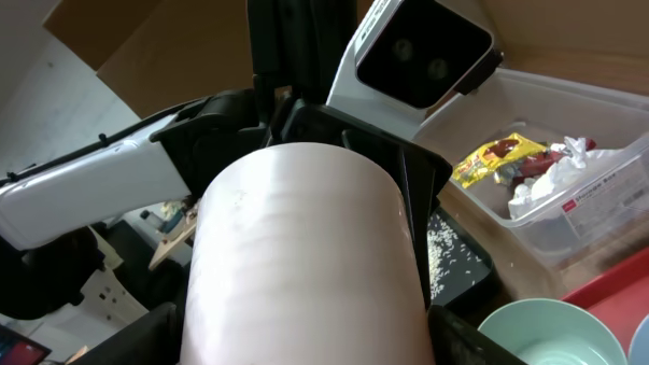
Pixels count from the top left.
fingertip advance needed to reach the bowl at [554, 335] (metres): 0.178
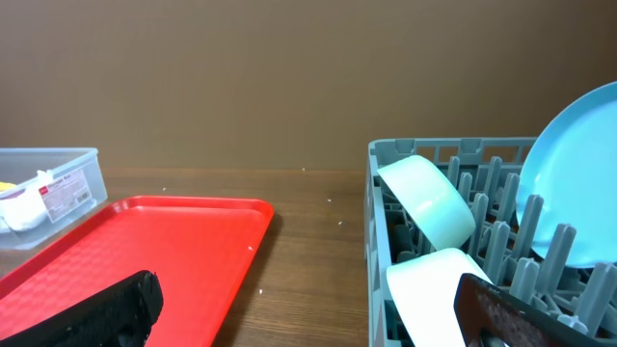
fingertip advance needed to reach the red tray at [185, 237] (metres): 0.302
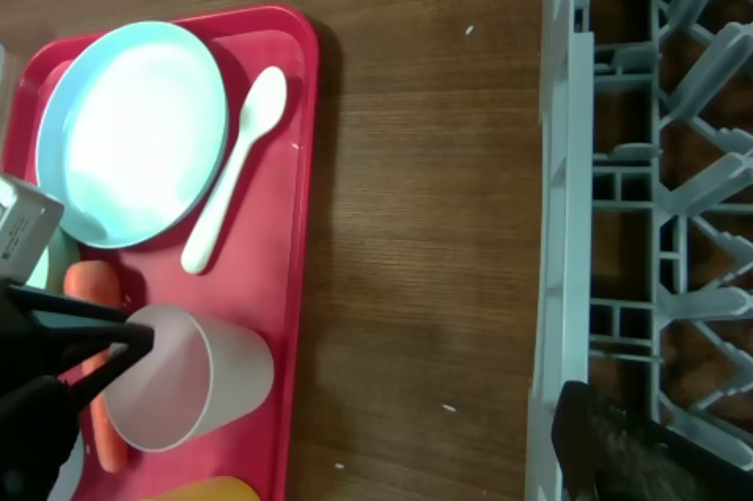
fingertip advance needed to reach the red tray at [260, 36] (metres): 0.341
